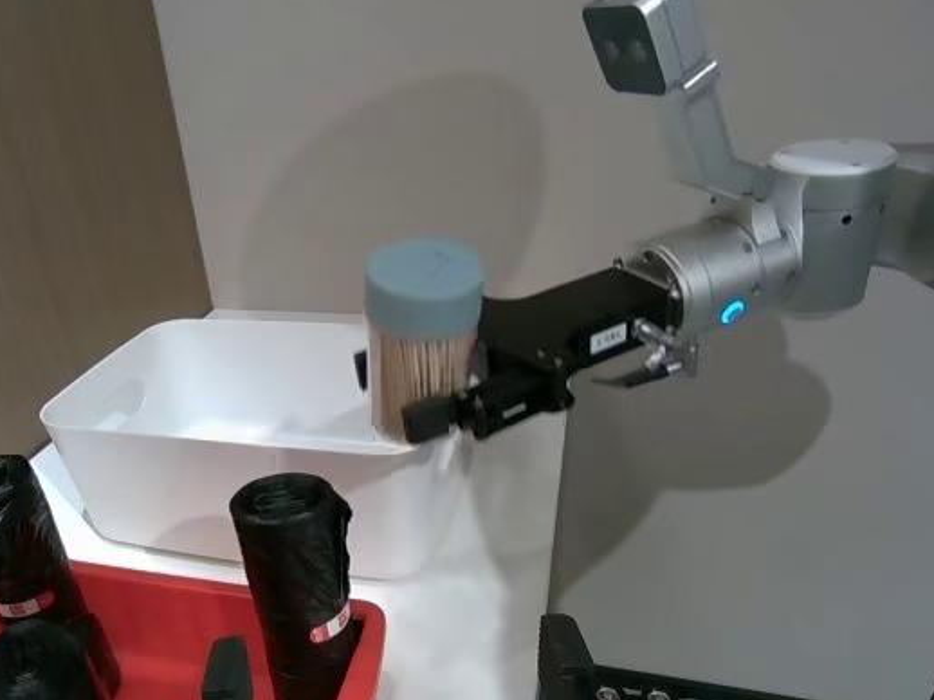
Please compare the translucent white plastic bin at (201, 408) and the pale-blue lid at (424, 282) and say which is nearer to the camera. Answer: the pale-blue lid
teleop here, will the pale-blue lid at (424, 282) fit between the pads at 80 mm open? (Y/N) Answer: Y
